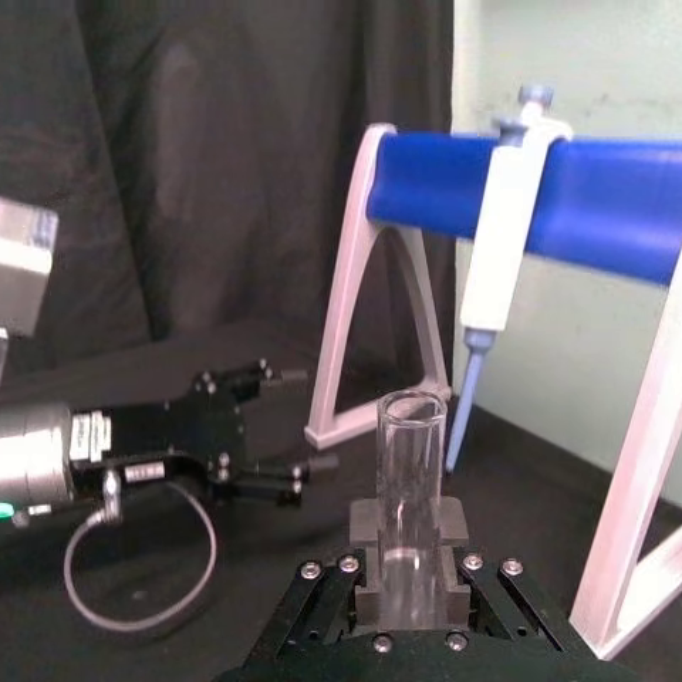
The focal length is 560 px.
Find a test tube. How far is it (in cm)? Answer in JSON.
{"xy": [412, 415], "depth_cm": 13.9}
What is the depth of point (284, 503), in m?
0.327
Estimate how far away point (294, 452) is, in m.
0.506
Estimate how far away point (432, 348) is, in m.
0.561
